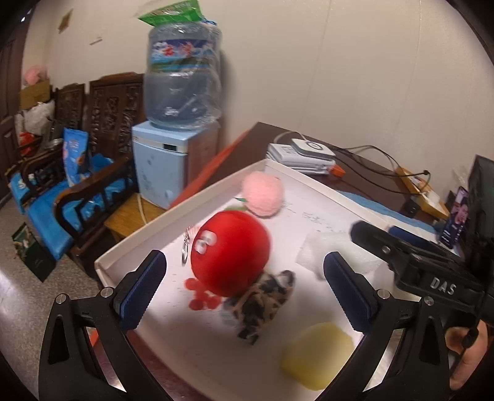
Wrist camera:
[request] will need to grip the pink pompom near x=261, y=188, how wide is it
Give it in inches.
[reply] 2.2 inches.
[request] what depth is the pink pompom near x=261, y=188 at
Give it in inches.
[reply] 9.9 inches.
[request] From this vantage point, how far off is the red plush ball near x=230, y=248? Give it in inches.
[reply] 5.3 inches.
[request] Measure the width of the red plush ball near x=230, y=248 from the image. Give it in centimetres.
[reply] 6.1 centimetres.
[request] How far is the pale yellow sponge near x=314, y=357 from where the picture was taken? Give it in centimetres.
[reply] 10.7 centimetres.
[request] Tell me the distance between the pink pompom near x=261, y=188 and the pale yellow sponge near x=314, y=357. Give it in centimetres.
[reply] 20.5 centimetres.
